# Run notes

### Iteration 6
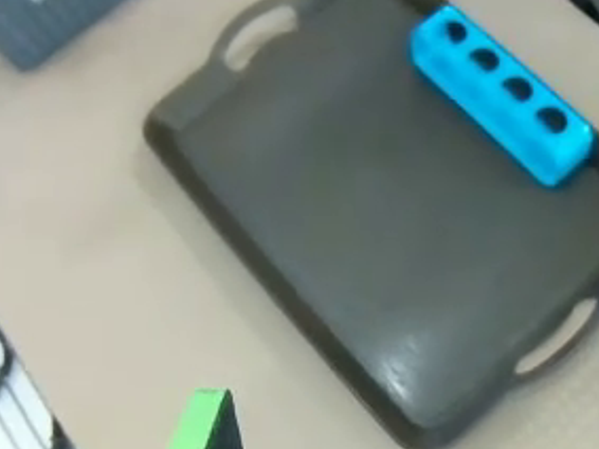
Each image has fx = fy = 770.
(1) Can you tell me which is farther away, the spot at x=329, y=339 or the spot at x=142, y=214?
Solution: the spot at x=142, y=214
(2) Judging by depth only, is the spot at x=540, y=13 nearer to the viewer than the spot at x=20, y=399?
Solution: yes

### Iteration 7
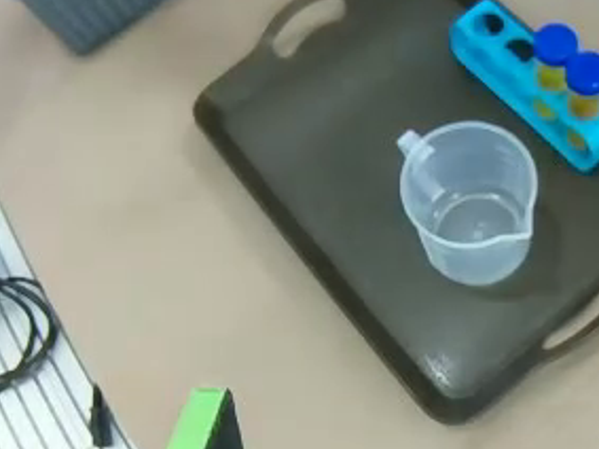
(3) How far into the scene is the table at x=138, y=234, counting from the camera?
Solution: roughly 0.72 m

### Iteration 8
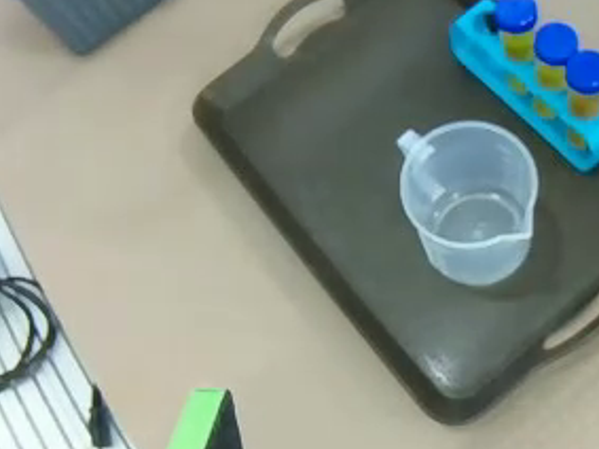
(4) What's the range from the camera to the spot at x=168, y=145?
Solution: roughly 0.74 m
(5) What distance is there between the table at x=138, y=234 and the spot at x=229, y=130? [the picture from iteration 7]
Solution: roughly 0.13 m
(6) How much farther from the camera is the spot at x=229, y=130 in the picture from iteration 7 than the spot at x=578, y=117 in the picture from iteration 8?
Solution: 0.15 m
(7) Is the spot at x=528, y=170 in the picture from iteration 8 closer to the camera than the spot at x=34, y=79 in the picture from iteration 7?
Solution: yes
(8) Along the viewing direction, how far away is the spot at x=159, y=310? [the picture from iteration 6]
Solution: roughly 0.65 m
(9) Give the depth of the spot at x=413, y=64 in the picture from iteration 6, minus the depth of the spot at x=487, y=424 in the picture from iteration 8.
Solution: 0.10 m
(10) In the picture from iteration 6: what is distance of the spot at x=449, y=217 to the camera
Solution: roughly 0.62 m
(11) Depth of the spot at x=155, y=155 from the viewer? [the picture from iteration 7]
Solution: roughly 0.74 m
